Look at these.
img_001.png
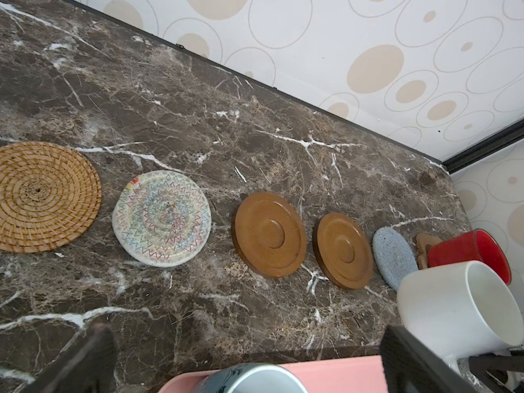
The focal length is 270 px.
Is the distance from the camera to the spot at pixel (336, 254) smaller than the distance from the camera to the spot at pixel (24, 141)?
Nope.
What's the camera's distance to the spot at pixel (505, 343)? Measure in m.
0.279 m.
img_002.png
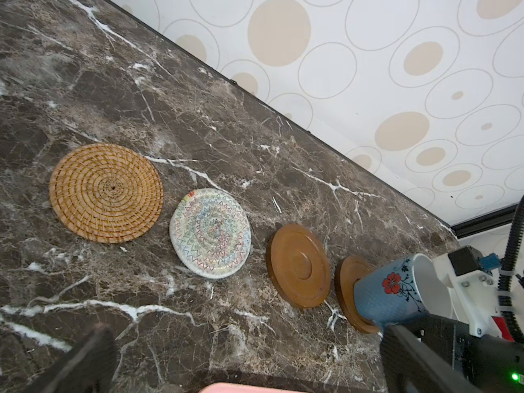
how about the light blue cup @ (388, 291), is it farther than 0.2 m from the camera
Yep.
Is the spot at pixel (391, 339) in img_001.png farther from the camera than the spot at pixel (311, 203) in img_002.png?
Nope.
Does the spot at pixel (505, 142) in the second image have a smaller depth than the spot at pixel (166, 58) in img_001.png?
Nope.
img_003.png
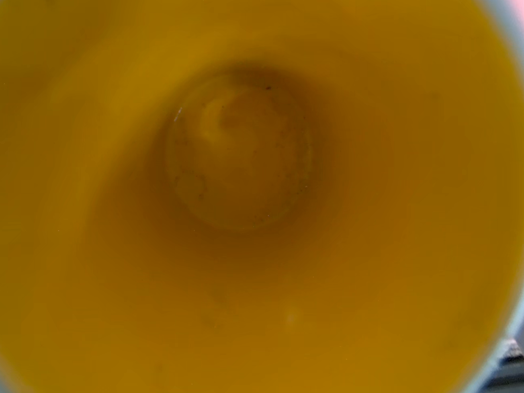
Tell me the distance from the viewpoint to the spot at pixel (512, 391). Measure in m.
0.210 m.
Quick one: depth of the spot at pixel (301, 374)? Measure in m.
0.062 m.
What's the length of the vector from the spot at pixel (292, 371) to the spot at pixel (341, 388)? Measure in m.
0.011 m.
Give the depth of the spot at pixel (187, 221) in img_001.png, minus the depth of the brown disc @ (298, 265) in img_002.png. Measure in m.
-0.078 m.
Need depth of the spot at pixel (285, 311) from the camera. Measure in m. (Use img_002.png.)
0.349 m.
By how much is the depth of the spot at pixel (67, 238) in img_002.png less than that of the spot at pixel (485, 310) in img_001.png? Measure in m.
0.093 m.
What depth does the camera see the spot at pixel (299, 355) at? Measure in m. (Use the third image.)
0.066 m.
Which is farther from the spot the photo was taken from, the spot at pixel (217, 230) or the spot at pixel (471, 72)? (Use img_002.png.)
The spot at pixel (471, 72).
